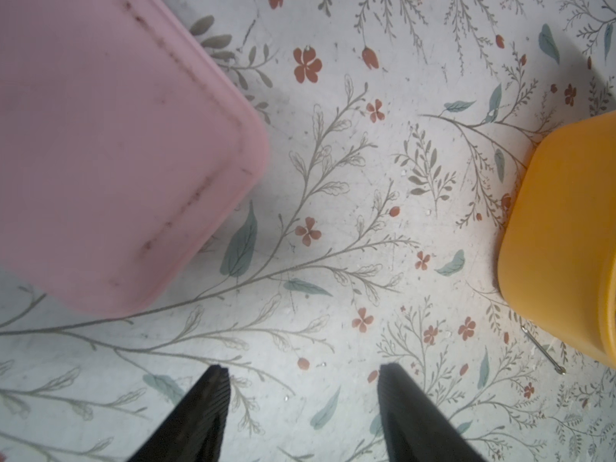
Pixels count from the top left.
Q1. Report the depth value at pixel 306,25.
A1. 0.130 meters.

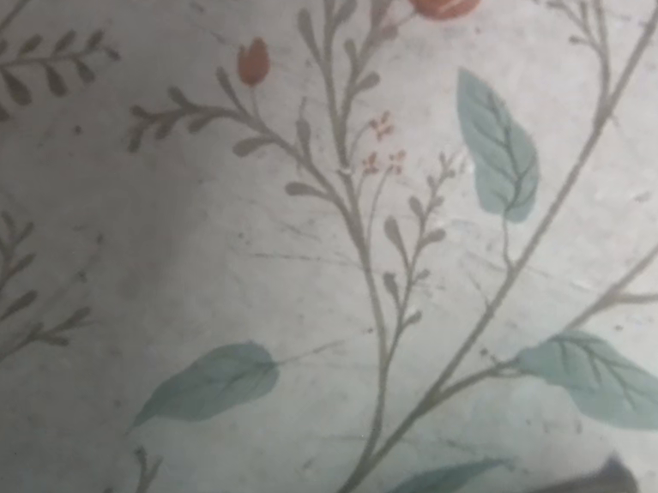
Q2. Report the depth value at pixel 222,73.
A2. 0.094 meters.

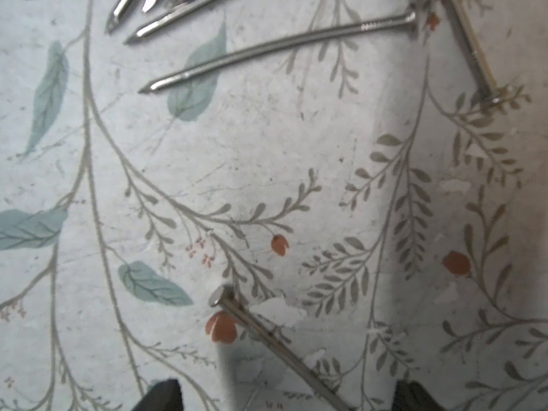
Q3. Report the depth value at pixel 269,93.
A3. 0.100 meters.

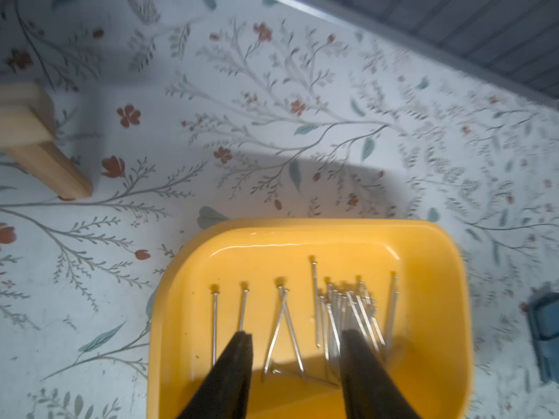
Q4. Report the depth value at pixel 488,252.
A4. 0.310 meters.

